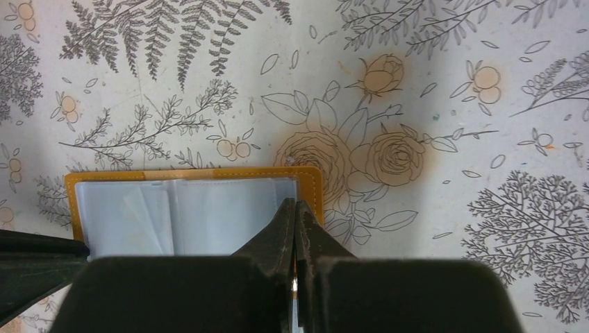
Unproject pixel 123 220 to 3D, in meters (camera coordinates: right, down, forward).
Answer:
(-0.103, 0.030, 0.177)

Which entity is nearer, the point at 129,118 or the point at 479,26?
the point at 479,26

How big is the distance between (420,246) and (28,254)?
20.2 cm

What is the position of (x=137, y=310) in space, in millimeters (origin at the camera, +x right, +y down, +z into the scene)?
(-16, 14, 30)

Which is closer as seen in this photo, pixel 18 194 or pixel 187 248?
pixel 187 248

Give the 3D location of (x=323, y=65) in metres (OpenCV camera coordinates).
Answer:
(0.013, -0.050, 0.145)

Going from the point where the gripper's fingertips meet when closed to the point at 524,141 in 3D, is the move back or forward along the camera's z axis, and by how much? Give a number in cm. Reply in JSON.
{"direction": "back", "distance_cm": 1.9}

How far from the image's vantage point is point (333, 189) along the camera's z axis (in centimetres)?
15.2

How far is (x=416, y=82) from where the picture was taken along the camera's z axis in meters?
0.137

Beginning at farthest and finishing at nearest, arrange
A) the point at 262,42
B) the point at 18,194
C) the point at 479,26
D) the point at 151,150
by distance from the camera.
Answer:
the point at 18,194
the point at 151,150
the point at 262,42
the point at 479,26

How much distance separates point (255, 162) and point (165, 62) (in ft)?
0.243

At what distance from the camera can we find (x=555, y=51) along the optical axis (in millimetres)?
124

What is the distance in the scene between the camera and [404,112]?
0.140m

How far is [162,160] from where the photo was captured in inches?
6.72

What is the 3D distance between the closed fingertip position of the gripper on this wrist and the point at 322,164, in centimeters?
2.5

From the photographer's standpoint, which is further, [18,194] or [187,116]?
[18,194]

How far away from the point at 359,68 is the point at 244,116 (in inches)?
2.45

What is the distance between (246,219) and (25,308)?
0.421 feet

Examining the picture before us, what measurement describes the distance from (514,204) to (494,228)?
1.4 centimetres

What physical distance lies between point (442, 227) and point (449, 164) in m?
0.030

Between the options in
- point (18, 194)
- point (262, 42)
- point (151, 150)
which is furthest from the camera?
point (18, 194)

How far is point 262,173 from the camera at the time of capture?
0.158 meters

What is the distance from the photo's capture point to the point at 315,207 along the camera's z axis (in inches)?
6.08

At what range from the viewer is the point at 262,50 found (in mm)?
150

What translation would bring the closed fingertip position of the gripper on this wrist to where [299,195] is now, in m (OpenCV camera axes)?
(0.002, -0.005, 0.006)

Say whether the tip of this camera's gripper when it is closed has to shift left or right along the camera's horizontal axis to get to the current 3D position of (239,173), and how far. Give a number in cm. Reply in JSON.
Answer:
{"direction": "left", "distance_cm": 3.0}

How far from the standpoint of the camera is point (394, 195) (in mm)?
146
